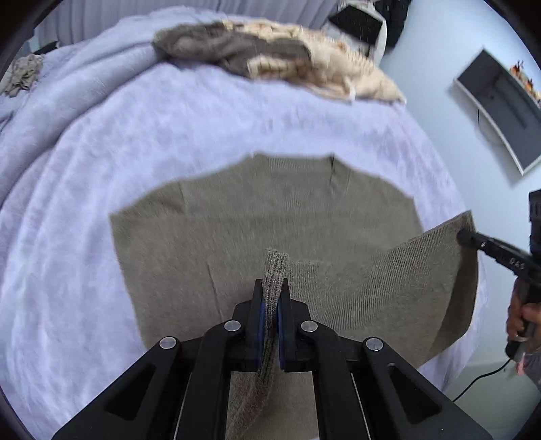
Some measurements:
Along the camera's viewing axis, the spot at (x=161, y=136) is 9.8 in out.
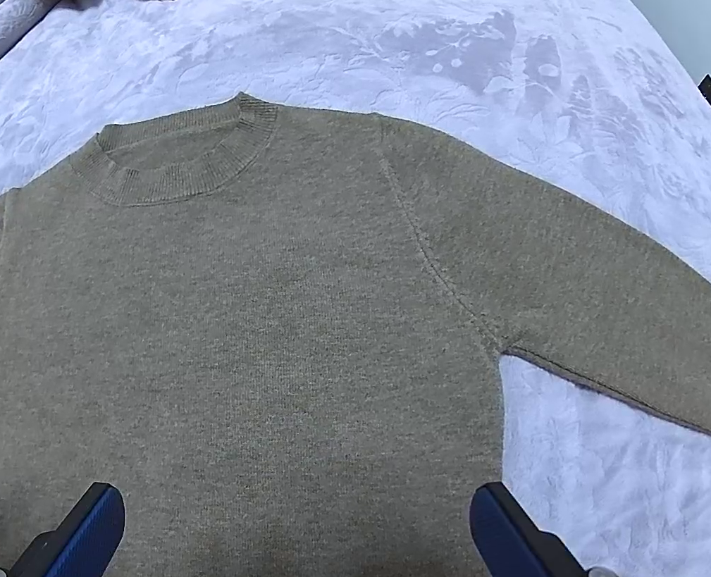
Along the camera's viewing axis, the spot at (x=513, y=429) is 9.5 in out.
